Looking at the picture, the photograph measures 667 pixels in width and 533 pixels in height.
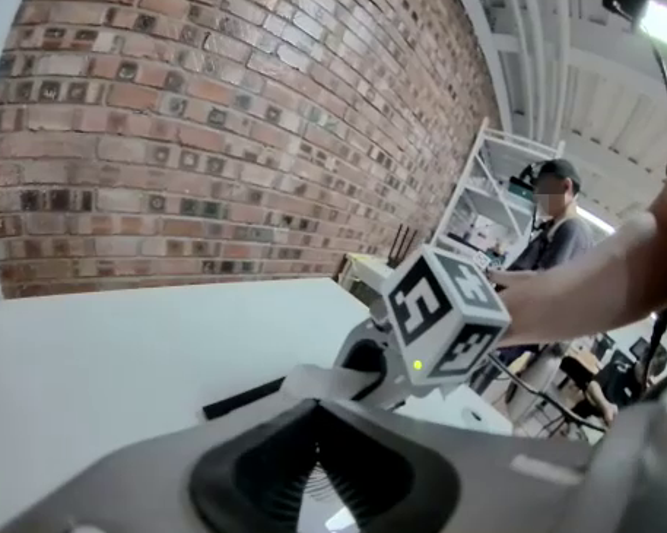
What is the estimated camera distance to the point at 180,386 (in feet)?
0.61

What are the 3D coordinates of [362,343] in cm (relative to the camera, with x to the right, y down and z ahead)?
(3.5, 9.0, 24.7)

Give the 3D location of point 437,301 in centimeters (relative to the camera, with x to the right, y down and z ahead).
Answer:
(6.7, 2.1, 13.6)

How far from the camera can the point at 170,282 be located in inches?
21.63

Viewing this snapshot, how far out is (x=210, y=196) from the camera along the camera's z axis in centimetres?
53.9

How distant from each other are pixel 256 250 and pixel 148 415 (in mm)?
623

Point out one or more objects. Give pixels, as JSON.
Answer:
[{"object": "brick wall", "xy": [197, 95]}, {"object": "person", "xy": [549, 206]}]

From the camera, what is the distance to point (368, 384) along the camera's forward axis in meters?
0.23

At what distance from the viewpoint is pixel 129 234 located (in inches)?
16.50

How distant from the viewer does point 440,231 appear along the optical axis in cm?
164.4

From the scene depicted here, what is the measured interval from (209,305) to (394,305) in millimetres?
305

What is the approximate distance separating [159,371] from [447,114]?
1.61 meters

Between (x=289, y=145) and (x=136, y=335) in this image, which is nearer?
(x=136, y=335)

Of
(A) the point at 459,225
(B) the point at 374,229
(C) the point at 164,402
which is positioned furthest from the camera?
(A) the point at 459,225

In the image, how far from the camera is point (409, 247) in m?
1.49

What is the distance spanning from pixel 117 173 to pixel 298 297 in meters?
0.52

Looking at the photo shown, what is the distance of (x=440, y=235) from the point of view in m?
1.65

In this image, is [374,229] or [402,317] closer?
[402,317]
